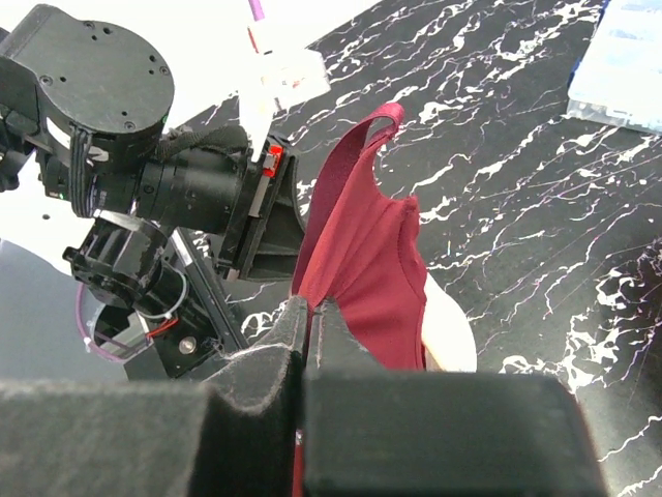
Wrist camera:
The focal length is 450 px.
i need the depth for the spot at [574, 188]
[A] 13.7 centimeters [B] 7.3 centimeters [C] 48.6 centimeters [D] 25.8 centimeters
C
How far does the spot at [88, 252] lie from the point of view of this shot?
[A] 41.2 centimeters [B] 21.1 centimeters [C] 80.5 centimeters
A
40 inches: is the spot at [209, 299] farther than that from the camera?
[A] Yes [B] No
B
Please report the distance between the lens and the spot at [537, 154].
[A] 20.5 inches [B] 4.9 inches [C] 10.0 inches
A
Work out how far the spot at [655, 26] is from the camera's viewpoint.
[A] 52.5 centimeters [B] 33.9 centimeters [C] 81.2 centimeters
A
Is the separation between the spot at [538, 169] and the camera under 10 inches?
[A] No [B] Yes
A
